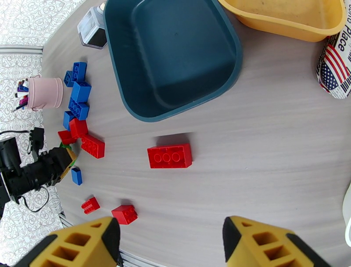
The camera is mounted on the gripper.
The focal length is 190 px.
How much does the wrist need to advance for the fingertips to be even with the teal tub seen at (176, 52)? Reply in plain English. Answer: The gripper's remaining advance to be level with the teal tub seen at (176, 52) is 223 millimeters.
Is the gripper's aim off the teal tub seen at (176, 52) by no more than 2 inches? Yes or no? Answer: No.
